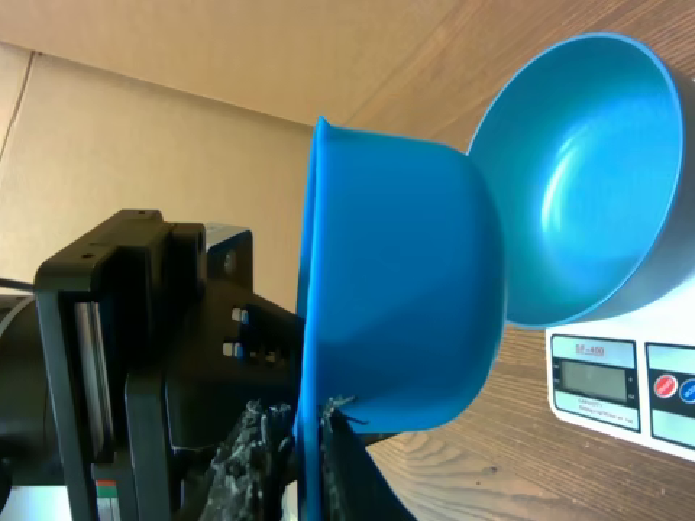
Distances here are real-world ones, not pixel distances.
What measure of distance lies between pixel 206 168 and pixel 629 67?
0.764 metres

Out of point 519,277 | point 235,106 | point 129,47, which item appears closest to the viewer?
point 519,277

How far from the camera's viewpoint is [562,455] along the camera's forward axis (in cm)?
36.1

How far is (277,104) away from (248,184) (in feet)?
0.550

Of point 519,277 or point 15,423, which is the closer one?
point 15,423

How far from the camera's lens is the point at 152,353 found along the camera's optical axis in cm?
11.3

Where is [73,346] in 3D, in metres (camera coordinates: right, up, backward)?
(-0.062, -0.019, -0.100)

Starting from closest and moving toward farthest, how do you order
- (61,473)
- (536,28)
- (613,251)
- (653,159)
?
(61,473)
(653,159)
(613,251)
(536,28)

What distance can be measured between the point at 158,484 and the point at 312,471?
0.186 feet

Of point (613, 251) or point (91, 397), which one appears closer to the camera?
point (91, 397)

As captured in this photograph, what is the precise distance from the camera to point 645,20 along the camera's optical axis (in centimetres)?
35.4

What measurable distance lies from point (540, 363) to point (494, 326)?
1.045 feet

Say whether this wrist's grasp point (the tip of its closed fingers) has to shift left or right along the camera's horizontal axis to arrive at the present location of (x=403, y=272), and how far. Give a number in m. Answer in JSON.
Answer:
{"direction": "right", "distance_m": 0.020}

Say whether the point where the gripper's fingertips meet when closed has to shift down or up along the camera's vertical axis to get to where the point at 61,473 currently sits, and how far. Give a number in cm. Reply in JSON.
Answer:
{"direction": "down", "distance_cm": 2.0}

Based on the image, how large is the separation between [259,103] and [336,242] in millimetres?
838

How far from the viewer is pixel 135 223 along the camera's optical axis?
0.427 ft

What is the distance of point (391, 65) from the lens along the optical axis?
742 mm

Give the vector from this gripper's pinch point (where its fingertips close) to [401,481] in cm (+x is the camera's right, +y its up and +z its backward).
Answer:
(7.1, -22.1, -45.7)

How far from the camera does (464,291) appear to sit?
10.0 cm

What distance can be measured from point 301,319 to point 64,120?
0.839 m

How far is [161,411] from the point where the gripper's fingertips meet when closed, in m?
0.035

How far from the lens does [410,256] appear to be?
0.098 m

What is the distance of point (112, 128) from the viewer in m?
0.818

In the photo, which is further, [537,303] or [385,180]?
[537,303]

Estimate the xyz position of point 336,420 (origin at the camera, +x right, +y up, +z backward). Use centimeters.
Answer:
(-0.2, -2.8, -8.3)

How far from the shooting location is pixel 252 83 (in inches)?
31.55

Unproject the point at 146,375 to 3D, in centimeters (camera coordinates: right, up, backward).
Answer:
(-4.6, -2.7, -10.5)
